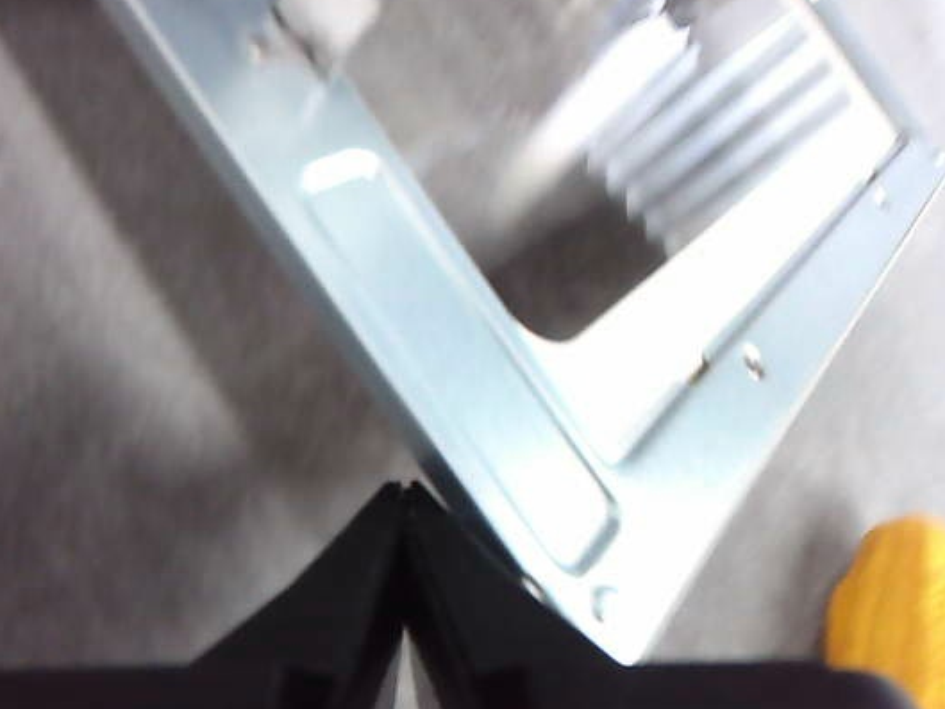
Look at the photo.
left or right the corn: right
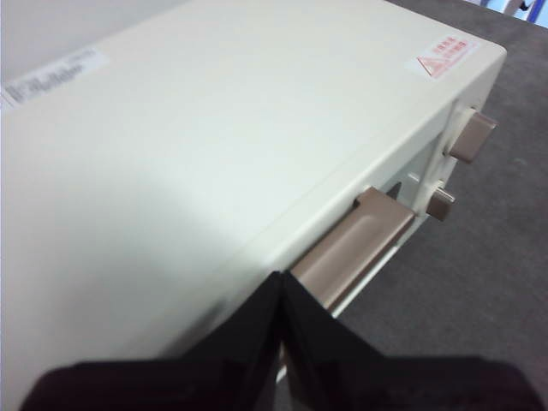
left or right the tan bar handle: right
